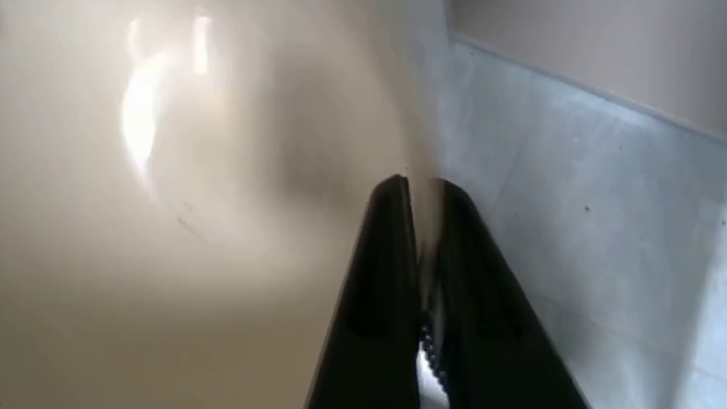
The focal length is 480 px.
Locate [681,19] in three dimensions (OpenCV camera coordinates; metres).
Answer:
(0.332, -0.193, 0.484)

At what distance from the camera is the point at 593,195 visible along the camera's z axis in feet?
2.027

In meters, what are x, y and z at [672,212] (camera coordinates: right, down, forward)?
(0.397, 0.010, 0.597)

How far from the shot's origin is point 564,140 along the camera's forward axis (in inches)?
24.66

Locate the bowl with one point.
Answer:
[137, 222]

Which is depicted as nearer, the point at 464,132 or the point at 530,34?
the point at 530,34

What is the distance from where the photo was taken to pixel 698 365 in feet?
1.924

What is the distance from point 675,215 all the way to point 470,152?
273 millimetres

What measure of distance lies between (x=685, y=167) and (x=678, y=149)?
0.024m

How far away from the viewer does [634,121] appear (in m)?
0.608

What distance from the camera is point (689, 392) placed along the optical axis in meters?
0.589

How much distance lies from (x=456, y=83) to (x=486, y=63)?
49 mm

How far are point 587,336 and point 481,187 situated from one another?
242 mm

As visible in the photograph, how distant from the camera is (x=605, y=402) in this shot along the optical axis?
24.07 inches

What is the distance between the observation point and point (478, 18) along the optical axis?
0.531 meters

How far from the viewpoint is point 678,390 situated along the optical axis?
0.592m
